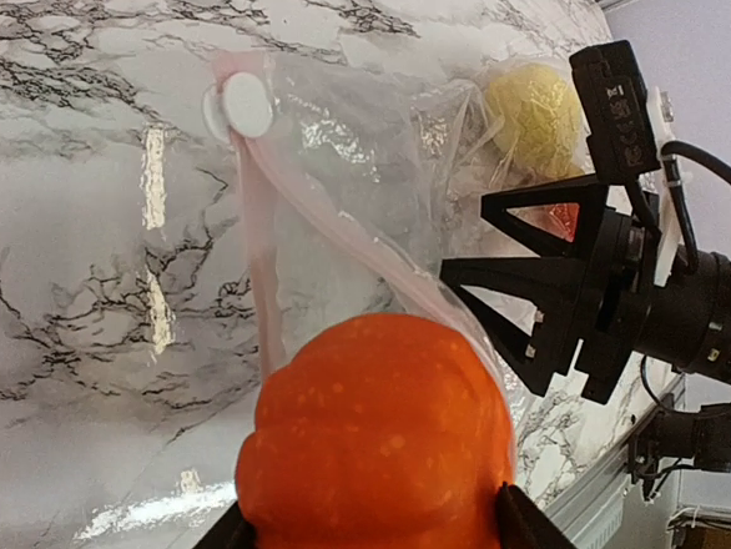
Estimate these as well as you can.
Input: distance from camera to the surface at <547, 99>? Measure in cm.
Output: 25.3
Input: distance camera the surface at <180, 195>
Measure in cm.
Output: 17.1
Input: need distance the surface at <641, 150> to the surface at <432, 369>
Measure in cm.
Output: 11.7
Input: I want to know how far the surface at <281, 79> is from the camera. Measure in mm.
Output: 205
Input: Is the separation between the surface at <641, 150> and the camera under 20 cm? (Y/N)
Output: Y
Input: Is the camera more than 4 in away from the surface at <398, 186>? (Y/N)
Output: Y
